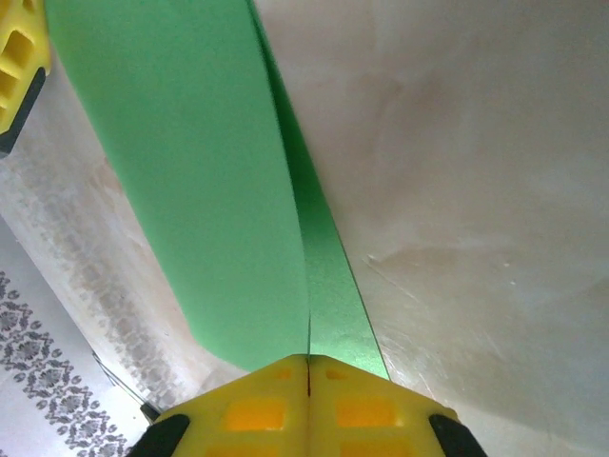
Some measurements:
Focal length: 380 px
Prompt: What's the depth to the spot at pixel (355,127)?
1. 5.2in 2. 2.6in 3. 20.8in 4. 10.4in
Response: 2.

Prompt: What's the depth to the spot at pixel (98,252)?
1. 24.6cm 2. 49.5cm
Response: 1.

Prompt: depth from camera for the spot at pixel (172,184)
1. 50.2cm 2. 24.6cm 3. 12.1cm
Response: 3.

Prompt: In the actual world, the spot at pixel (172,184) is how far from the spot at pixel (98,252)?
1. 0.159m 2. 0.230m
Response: 1.

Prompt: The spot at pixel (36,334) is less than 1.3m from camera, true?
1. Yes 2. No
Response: 1.

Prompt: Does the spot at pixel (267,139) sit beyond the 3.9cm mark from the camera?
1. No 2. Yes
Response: 2.

